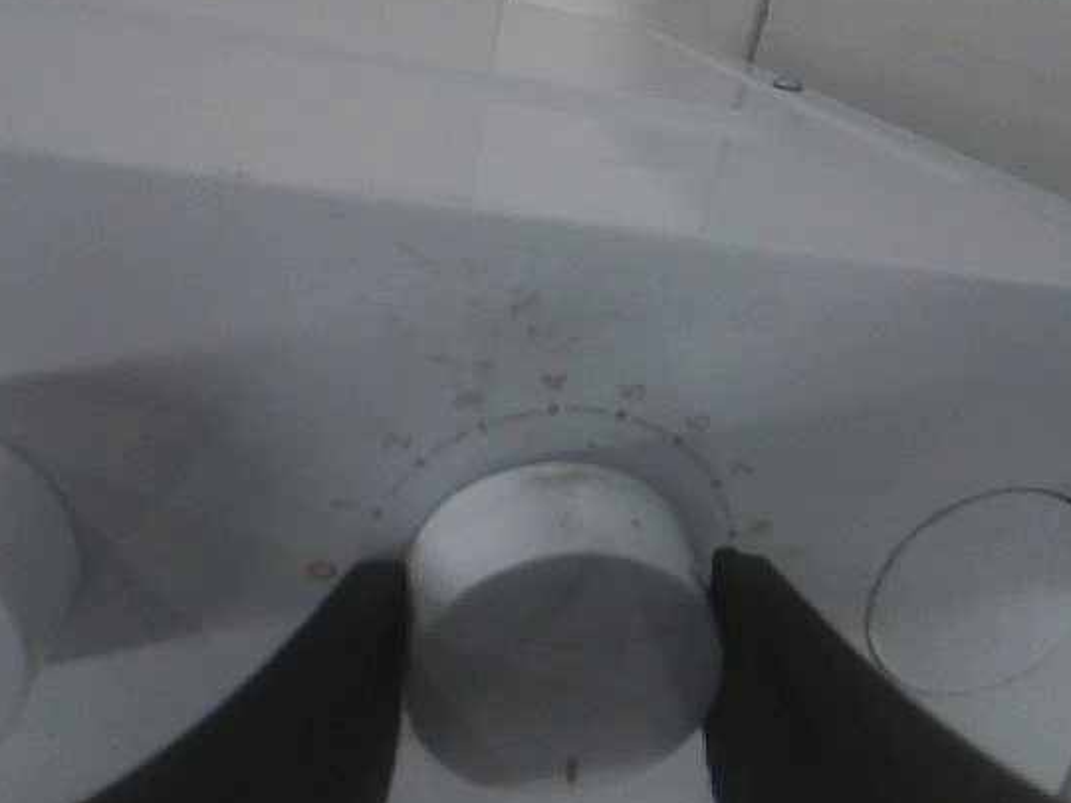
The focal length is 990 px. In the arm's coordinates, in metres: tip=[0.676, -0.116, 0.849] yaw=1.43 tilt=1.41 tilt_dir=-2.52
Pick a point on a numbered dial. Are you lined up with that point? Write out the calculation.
Numbered dial: at (556, 663)
Spot straight below the gripper: (552, 635)
Offset right in the image ~ 0.012 m
Offset up in the image ~ -0.005 m
Image right, in the arm's axes = (cos(yaw), sin(yaw)) = (cos(1.43), sin(1.43)) = (0.140, 0.990)
Image up, in the arm's axes = (-sin(yaw), cos(yaw)) = (-0.990, 0.140)
Move = offset right * image right + offset up * image up = 0.012 * (0.140, 0.990) + (-0.005) * (-0.990, 0.140) = (0.007, 0.011) m
New position = tip + move = (0.676, -0.116) + (0.007, 0.011) = (0.683, -0.105) m
Distance to move = sqrt(0.007**2 + 0.011**2) = 0.013 m
Lined up (within 0.02 m)? 0.013 < 0.02, so yes
